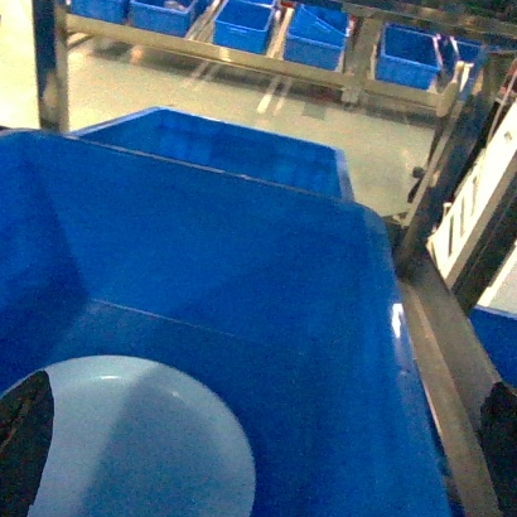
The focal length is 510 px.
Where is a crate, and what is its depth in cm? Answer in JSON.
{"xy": [156, 131], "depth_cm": 86.5}
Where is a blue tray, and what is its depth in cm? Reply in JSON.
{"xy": [17, 255], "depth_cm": 46.6}
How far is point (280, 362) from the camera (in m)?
0.489
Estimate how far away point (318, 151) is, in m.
0.878
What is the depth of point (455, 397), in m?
0.553
